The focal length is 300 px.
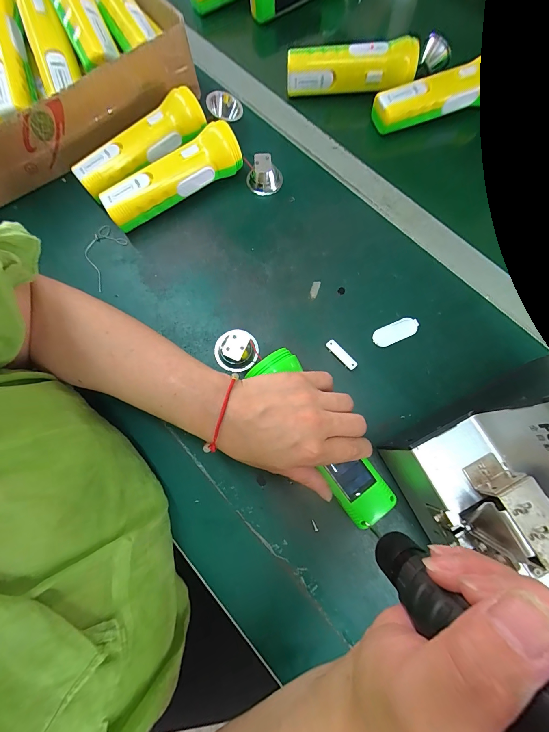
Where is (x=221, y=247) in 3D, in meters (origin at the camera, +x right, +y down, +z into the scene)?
(-0.062, -0.138, 0.346)

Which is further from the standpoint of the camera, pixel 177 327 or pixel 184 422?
pixel 177 327

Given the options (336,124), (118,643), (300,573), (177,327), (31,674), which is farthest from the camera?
(336,124)

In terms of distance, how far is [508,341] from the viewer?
1.036 feet

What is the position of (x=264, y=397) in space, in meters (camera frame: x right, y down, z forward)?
(-0.007, 0.024, 0.230)

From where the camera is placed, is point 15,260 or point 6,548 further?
point 15,260

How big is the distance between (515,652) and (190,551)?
0.247 m

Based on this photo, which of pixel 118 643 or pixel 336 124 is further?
pixel 336 124

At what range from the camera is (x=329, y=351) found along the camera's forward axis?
1.029 feet

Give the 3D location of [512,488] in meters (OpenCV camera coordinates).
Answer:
(0.147, 0.076, 0.184)

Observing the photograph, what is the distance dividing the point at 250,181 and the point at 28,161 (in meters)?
0.261

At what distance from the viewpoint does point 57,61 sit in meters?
0.352

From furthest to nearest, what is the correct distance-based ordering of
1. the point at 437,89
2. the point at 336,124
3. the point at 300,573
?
the point at 336,124 → the point at 437,89 → the point at 300,573

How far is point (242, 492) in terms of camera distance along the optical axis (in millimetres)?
281

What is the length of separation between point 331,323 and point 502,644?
0.876ft

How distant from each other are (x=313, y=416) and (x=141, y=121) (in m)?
0.399

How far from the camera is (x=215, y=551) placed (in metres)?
0.268

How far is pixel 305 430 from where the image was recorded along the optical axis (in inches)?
8.49

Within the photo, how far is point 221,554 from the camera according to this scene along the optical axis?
0.268 m

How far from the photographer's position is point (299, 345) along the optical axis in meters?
0.318

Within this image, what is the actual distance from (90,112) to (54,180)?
0.309ft

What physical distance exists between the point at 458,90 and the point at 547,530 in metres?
0.514

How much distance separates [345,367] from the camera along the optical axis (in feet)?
1.015
